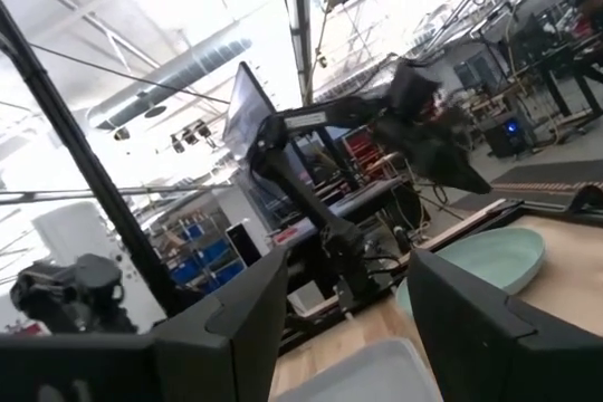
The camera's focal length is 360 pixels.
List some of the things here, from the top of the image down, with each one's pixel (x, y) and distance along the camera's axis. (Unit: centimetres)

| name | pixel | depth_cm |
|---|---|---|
| computer monitor | [533, 41] | 437.1 |
| silver air duct | [202, 59] | 387.3 |
| black computer tower | [505, 134] | 466.8 |
| blue storage bin | [193, 231] | 465.9 |
| blue storage bin | [218, 248] | 468.6 |
| light green bowl | [507, 259] | 60.9 |
| gray plastic tray | [392, 370] | 50.9 |

